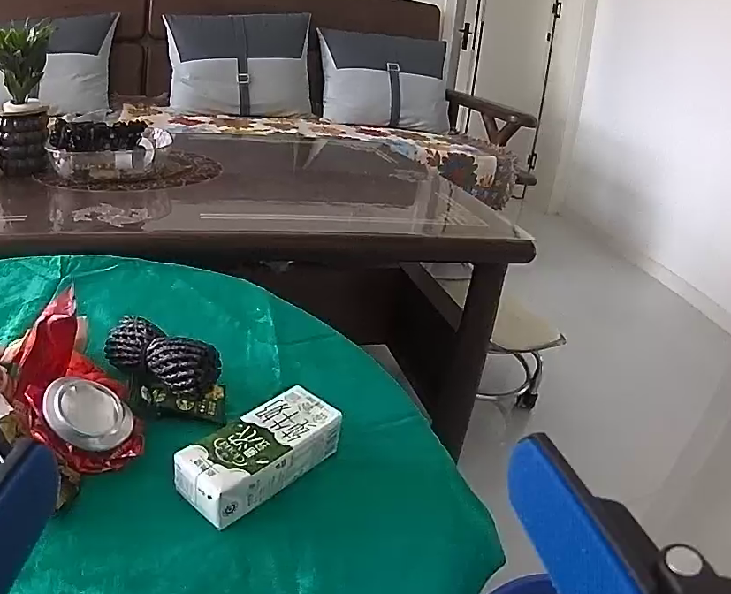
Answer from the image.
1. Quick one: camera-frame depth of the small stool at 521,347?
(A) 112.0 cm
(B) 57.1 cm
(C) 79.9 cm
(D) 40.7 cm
(A) 112.0 cm
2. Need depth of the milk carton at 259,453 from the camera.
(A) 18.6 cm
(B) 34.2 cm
(B) 34.2 cm
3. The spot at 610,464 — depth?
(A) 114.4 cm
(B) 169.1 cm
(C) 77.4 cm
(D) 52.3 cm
(A) 114.4 cm
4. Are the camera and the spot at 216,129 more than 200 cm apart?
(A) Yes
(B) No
(B) No
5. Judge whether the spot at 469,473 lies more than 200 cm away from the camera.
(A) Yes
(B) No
(B) No
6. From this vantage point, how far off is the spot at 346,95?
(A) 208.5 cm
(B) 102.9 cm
(A) 208.5 cm
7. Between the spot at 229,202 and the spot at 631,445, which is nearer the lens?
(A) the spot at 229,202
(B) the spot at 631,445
(A) the spot at 229,202
